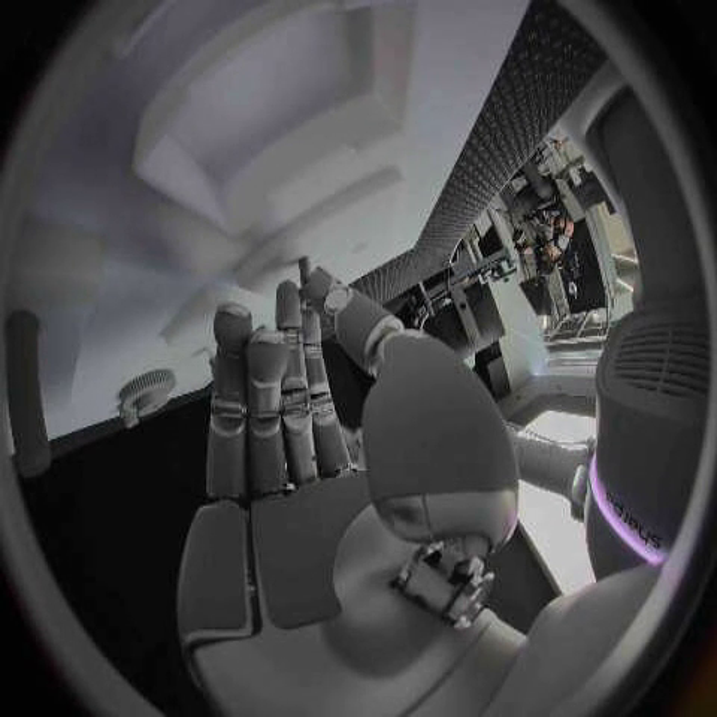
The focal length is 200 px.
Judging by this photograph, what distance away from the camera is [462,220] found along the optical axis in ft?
0.791

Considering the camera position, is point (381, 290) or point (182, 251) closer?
point (182, 251)

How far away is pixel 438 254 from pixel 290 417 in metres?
0.393

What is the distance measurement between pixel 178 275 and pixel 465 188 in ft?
0.769

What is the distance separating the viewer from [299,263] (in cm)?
12.3

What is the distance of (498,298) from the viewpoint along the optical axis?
2.670 m

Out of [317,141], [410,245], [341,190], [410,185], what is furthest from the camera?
[410,245]

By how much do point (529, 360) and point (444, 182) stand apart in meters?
3.971

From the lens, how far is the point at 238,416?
8.2 centimetres

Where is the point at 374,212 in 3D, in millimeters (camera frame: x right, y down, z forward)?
(13, -76, 121)

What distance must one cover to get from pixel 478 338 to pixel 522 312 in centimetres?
250.1

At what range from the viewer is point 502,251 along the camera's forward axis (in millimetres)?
965

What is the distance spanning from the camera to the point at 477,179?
14.5cm

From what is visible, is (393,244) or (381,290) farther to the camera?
(381,290)

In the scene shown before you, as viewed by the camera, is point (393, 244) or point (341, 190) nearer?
point (341, 190)

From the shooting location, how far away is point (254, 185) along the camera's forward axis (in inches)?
2.41

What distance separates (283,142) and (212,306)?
10.1cm

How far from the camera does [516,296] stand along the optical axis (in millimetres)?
2520

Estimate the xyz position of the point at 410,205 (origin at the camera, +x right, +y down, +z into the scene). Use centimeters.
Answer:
(4.4, -9.6, 14.0)

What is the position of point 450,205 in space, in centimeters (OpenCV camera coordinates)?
(10.2, -12.9, 17.9)

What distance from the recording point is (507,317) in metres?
2.713

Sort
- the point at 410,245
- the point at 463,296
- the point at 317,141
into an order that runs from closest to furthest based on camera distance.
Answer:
the point at 317,141
the point at 410,245
the point at 463,296

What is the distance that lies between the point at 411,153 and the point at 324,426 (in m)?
0.134
